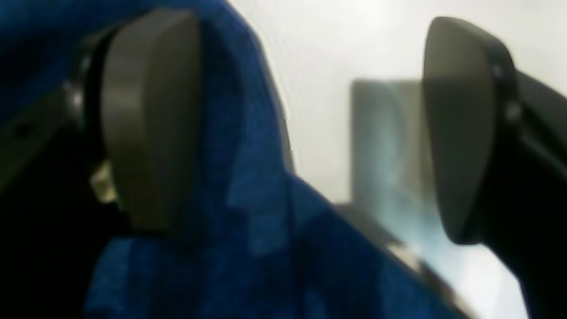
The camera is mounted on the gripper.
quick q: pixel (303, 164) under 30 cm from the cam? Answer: yes
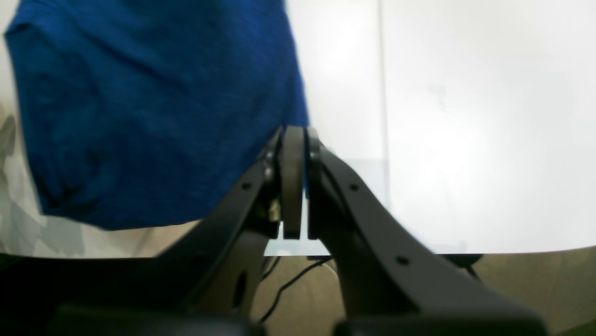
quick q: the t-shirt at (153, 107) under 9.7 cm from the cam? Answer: no
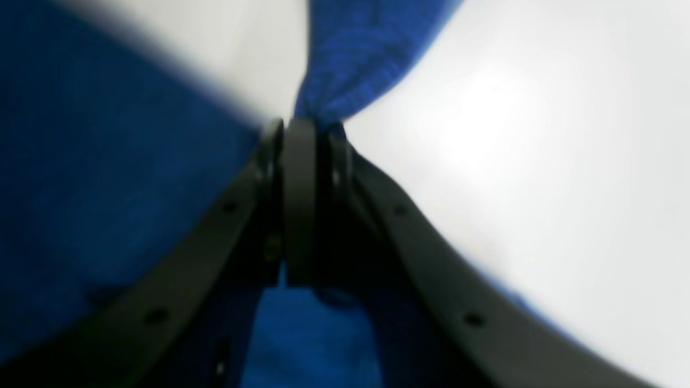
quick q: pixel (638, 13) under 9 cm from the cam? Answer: no
